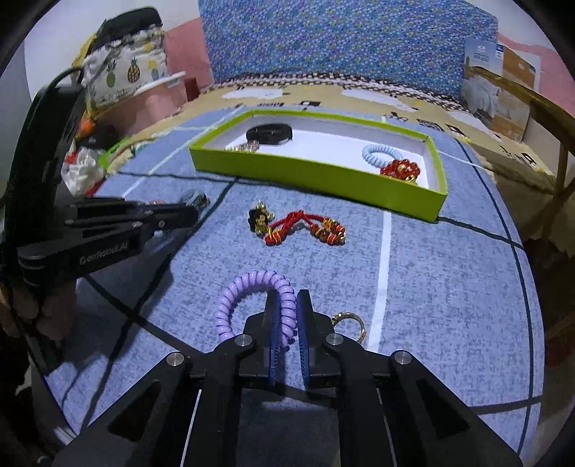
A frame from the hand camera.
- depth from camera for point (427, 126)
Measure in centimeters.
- Depth: 52.3 centimeters.
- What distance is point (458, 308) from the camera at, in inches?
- It's about 4.5 inches away.
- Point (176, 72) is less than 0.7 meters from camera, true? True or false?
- False.
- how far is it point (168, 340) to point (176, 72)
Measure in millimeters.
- About 1818 millimeters, straight-line.
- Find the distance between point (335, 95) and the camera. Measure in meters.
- Roughly 0.753 meters from the viewpoint.
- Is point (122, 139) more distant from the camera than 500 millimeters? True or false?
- True.
